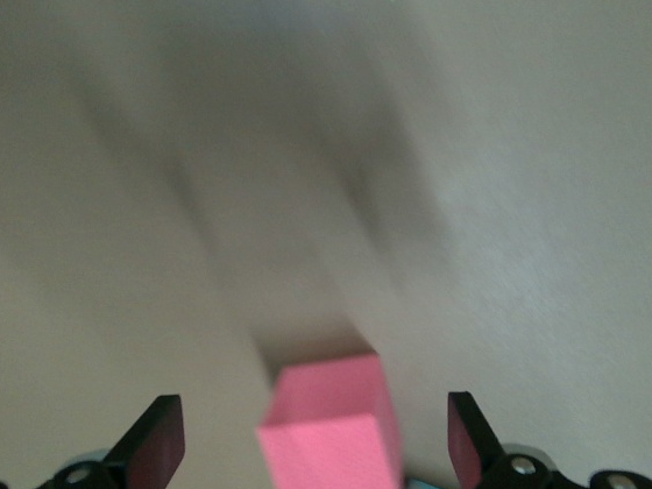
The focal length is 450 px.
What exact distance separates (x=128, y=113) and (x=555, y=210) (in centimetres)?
23.5

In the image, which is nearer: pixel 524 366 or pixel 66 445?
pixel 524 366

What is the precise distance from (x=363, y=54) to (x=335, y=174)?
0.062 metres

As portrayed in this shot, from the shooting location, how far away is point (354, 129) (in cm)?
23.2

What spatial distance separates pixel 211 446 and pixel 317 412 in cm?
11.8

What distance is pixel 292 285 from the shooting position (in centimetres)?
26.1

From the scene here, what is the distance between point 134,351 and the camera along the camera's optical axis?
0.290 m

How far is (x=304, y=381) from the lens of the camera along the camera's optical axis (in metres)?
0.253

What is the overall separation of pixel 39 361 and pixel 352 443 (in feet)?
0.722

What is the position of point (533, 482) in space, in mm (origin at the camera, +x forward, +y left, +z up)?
(97, -45, -52)

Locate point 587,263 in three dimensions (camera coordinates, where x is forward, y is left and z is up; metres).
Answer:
(0.231, -0.138, -0.010)

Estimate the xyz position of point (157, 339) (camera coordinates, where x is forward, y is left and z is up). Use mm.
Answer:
(285, 104, -59)

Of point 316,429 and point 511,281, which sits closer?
point 316,429

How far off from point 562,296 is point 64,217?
28.9cm

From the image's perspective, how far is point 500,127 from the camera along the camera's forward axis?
0.220 metres

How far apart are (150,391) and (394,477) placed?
16.5 cm

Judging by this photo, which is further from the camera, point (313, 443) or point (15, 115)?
point (15, 115)

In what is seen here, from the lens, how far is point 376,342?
0.862 ft

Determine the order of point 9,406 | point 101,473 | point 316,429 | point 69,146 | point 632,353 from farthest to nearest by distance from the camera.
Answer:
1. point 9,406
2. point 69,146
3. point 632,353
4. point 316,429
5. point 101,473

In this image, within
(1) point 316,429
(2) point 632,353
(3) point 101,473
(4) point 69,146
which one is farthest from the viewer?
(4) point 69,146

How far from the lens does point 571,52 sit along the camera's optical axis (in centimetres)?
20.6

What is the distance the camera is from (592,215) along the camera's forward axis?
0.735 ft

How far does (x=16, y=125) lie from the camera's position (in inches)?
10.34
